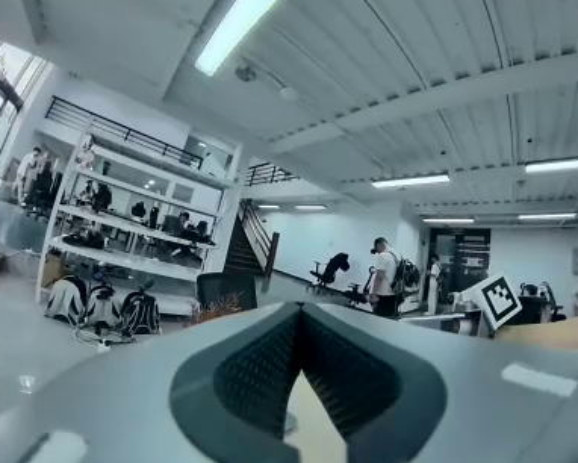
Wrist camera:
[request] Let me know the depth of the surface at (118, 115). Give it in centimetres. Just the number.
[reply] 622.1
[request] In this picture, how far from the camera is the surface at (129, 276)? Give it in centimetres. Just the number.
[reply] 278.6
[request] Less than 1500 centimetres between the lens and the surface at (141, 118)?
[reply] Yep.
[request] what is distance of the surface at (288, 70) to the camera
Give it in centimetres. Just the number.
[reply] 192.5
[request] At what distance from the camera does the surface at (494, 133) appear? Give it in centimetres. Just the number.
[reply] 197.3
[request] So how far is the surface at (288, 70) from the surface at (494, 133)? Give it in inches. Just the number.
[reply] 99.8
